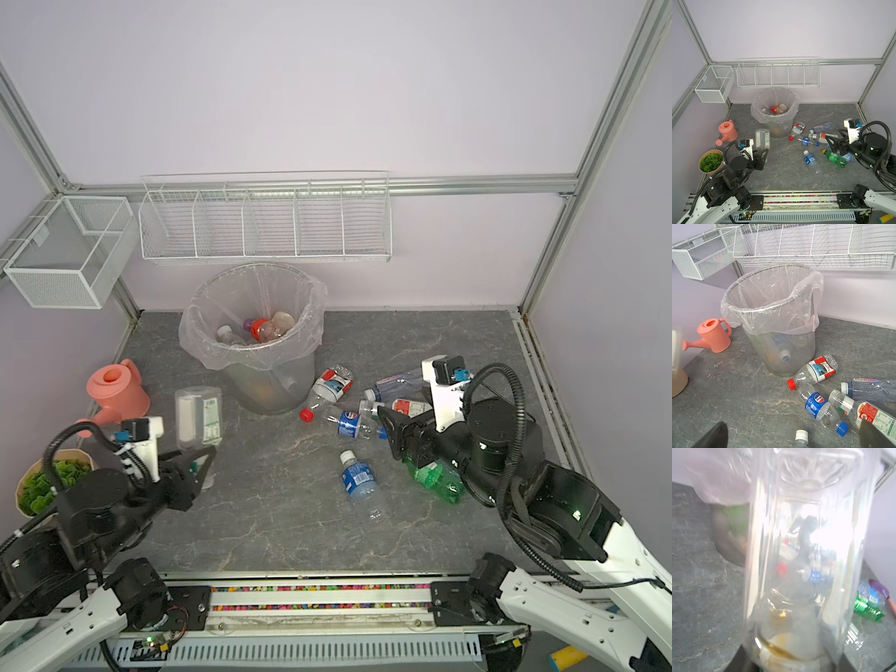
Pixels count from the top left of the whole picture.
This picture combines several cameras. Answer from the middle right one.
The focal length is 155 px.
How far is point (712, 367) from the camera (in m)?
0.670
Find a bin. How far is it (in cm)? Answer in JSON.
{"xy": [792, 352], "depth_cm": 47.4}
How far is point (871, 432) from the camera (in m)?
0.080
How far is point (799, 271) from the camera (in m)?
0.483
